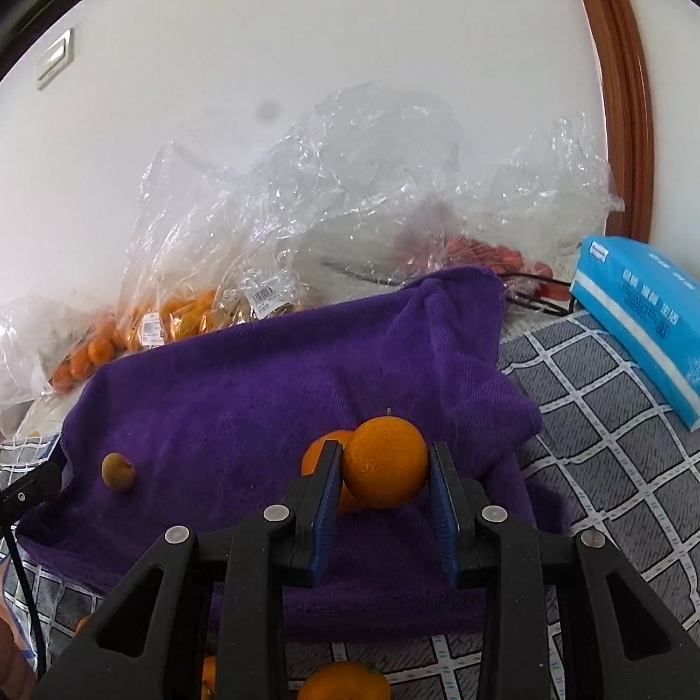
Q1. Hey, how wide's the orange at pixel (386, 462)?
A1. 0.028 m

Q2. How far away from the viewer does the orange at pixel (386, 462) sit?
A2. 0.102 m

